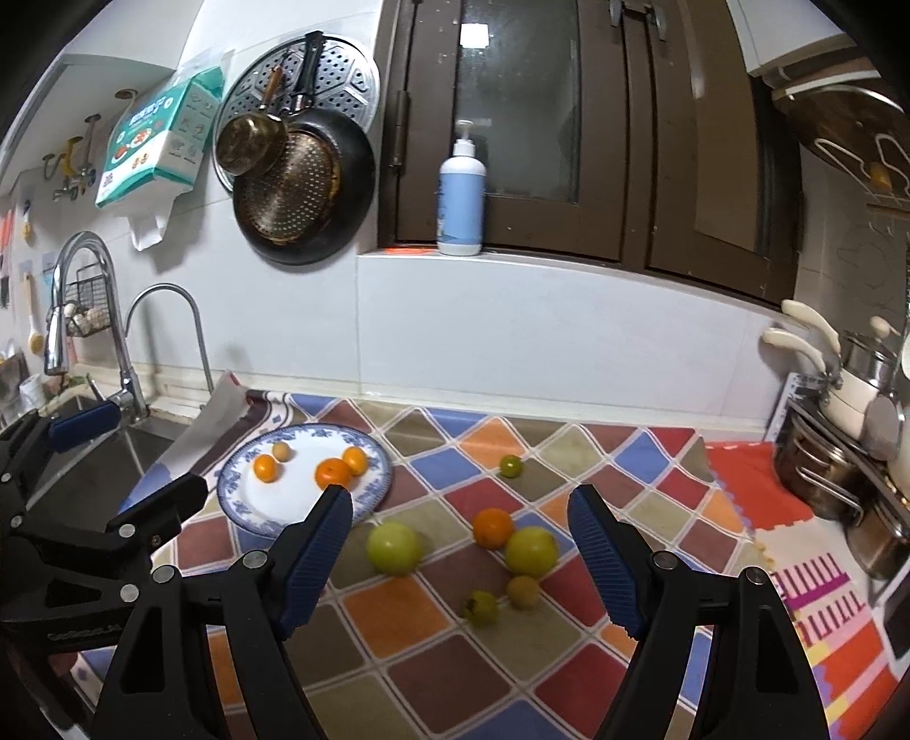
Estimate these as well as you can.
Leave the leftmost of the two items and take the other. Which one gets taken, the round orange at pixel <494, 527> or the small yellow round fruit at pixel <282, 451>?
the round orange
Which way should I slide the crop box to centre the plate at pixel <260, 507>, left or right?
left
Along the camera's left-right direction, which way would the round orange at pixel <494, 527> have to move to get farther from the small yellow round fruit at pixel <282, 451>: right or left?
right
